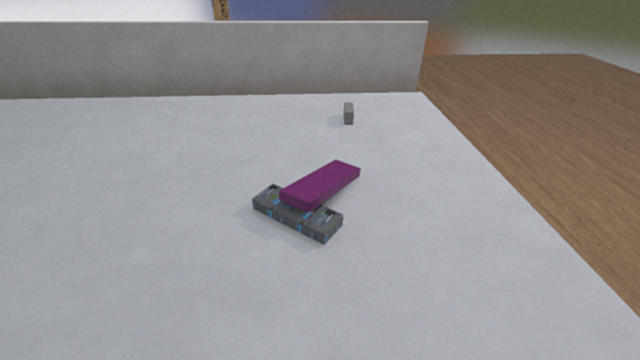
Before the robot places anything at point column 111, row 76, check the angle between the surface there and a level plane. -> 90°
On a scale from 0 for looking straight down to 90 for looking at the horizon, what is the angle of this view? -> 55°
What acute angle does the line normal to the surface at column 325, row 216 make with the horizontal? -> 90°
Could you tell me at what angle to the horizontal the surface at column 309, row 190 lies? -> 9°
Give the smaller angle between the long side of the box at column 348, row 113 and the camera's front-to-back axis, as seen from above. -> 2°
